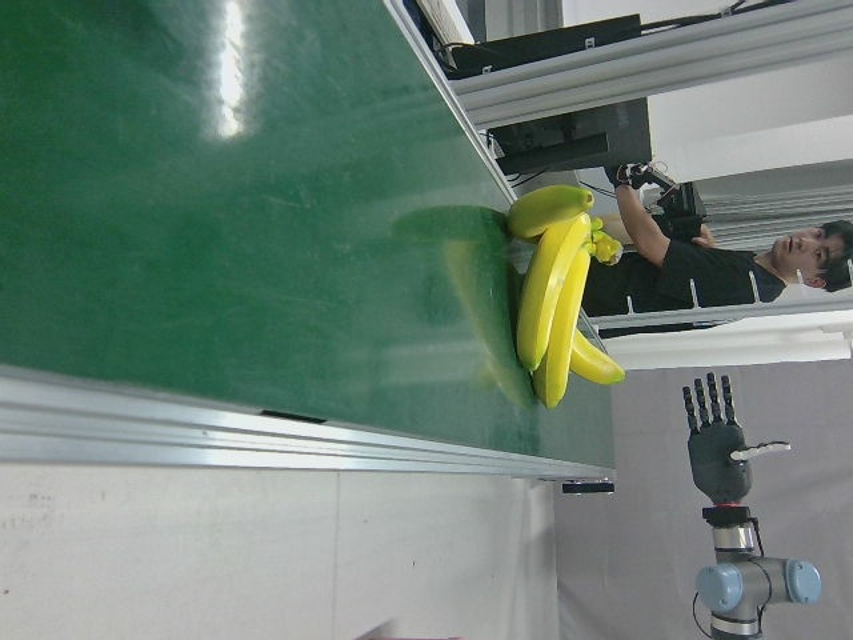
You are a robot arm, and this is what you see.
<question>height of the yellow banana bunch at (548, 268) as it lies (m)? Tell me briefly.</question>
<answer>It's 0.065 m tall.</answer>
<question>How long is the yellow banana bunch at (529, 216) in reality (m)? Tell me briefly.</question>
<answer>0.077 m or so.</answer>
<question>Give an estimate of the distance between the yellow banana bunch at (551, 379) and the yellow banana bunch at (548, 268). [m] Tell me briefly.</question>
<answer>Somewhere around 0.131 m.</answer>
